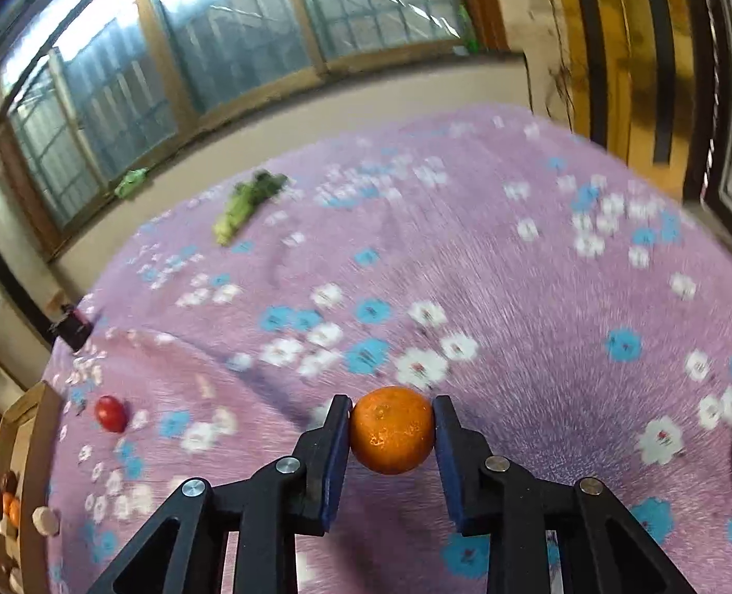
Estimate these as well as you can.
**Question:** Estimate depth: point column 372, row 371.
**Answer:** Somewhere near 16.9 centimeters.

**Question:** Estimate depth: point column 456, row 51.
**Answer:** Somewhere near 89.9 centimeters.

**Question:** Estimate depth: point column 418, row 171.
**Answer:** Somewhere near 34.4 centimeters.

